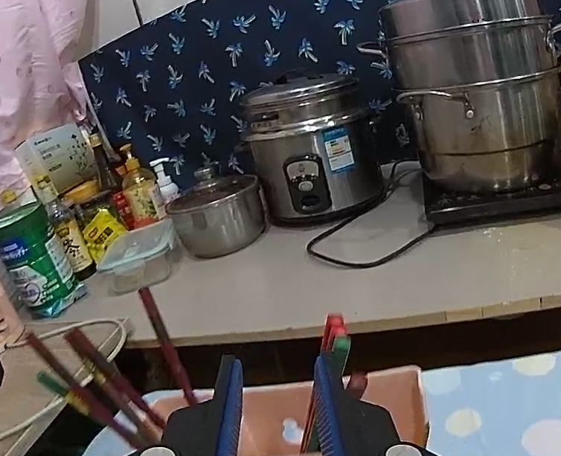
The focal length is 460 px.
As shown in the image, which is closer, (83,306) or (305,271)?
(305,271)

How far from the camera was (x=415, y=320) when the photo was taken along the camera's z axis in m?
0.511

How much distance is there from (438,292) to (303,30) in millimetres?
694

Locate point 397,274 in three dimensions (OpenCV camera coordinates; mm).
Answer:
(159, 62, 609)

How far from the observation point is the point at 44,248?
784mm

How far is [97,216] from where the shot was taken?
3.191ft

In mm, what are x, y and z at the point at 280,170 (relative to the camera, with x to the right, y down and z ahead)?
(-1, -103, 823)

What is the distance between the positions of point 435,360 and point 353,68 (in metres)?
0.675

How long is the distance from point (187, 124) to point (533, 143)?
847mm

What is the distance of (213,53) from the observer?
1052mm

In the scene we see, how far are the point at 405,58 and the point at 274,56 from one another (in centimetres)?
43.9

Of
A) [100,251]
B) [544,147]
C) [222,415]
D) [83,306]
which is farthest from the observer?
[100,251]

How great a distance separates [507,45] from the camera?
1.825 ft

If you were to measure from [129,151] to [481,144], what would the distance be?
2.477 ft

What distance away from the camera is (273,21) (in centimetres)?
98.1

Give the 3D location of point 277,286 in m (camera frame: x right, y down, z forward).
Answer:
(-0.005, 0.086, 0.680)

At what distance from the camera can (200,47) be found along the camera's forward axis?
1.054 metres

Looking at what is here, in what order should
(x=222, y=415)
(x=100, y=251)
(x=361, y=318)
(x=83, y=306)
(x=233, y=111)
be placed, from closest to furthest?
(x=222, y=415)
(x=361, y=318)
(x=83, y=306)
(x=100, y=251)
(x=233, y=111)

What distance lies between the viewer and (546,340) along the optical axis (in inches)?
22.84

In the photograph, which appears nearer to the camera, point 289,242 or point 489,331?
point 489,331

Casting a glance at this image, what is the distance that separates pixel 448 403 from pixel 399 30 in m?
0.534

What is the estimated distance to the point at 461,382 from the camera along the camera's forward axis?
42.6 centimetres

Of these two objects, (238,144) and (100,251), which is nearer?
(100,251)
